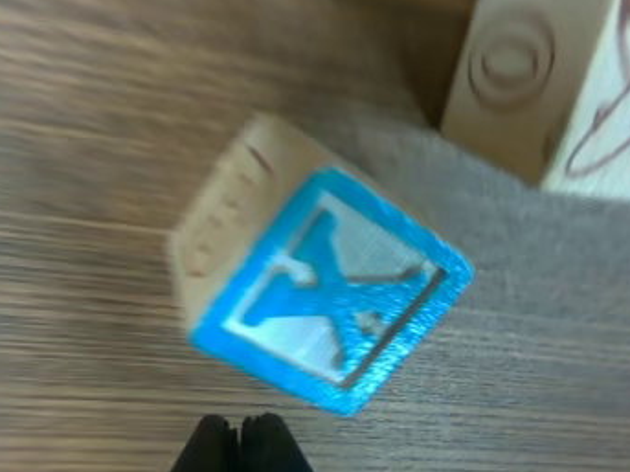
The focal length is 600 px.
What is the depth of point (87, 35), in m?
0.088
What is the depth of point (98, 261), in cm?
10.3
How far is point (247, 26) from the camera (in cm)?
9.2
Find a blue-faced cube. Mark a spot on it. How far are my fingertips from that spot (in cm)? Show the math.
Where the fingertips would meet: at (239, 445), depth ≈ 9.5 cm
Blue-faced cube: at (320, 281), depth ≈ 7.6 cm
Ahead = object depth − fingertip depth = 7.6 − 9.5 = -1.9 cm
Right of the fingertips ≈ 1.1 cm
Down from the fingertips ≈ -2.8 cm
Straight-line distance = √(ahead² + right² + down²) = √((-1.9)² + 1.1² + (-2.8)²) = 3.6 cm
